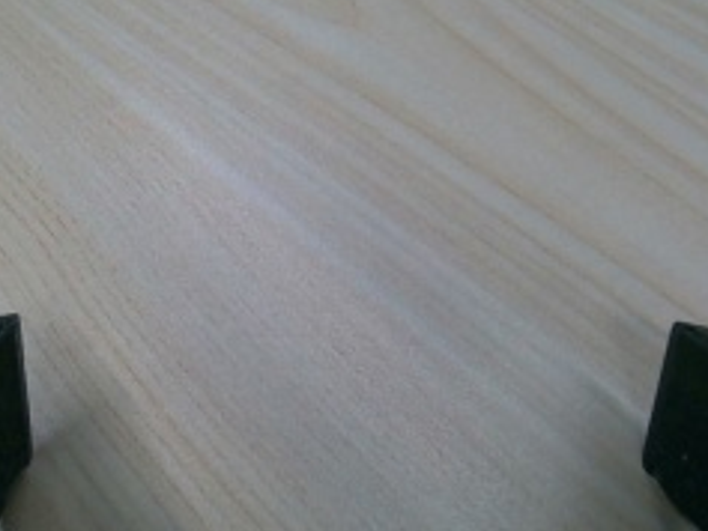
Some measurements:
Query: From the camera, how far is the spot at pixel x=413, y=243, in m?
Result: The spot at pixel x=413, y=243 sits about 0.117 meters away.
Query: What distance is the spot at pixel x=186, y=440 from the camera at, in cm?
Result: Roughly 9.5 centimeters from the viewpoint.
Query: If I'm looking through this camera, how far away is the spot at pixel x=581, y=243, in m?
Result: The camera is 0.121 meters from the spot at pixel x=581, y=243.
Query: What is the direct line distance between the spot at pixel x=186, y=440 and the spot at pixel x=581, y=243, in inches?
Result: 3.0 inches or so.
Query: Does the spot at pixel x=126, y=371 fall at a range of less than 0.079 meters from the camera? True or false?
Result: false
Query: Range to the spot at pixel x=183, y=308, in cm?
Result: The depth is 10.6 centimeters.
